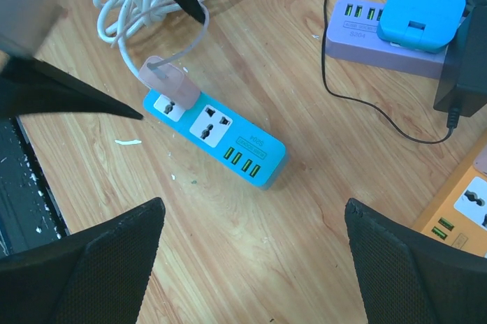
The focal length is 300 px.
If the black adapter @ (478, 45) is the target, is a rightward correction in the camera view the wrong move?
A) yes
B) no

B

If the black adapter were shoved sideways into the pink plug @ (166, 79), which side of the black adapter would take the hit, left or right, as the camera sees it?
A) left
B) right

A

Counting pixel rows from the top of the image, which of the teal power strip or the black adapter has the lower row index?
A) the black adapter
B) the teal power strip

A

